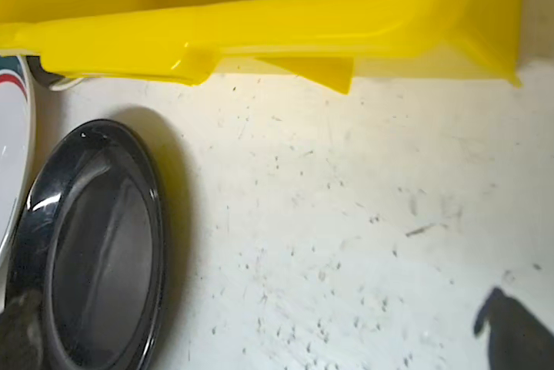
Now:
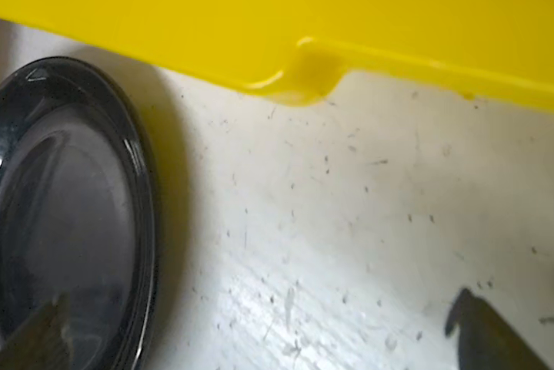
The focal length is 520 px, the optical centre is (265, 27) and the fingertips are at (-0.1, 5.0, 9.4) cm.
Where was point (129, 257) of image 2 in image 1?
[149, 259]
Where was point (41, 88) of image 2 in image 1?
[82, 143]
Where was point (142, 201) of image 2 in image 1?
[154, 214]
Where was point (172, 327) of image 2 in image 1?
[182, 306]
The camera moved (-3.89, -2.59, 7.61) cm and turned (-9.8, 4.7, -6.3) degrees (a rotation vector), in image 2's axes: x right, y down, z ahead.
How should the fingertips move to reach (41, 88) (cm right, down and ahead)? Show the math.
In image 1: (82, 143)
Lens distortion: small, but non-square pixels can throw off triangulation
Depth by eye ~ 23.7 cm
Right of the camera ~ -10.2 cm
Down from the camera ~ 2.6 cm
Offset = (right, down, depth) - fingertips = (-10.2, 2.6, 23.7) - (-0.1, 5.0, 9.4) = (-10.1, -2.4, 14.3) cm
Would closing now pinch that exact spot? no
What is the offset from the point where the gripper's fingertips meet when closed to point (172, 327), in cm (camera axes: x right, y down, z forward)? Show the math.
In image 1: (182, 306)
Lens distortion: small
With the camera's turn undone = (182, 306) rotated by (9.8, -4.7, 6.3) degrees = (121, 192)
Disparity in y = 192 - 327 = -135 px
Pixels from centre = 192 - 27 = 165 px
Depth = (focal length * move down - pixels from centre * move ahead) / disparity = (520 * (-2.59) - 165 * 7.61) / (-135) = (-1346.8 - 1255.65) / (-135) = -2602.45 / (-135) = 19.3 cm
Right of the camera ~ -3.4 cm
Down from the camera ~ 10.4 cm
Offset = (right, down, depth) - fingertips = (-3.4, 10.4, 19.3) - (-0.1, 5.0, 9.4) = (-3.3, 5.4, 9.9) cm
Would closing now pinch that exact spot? no
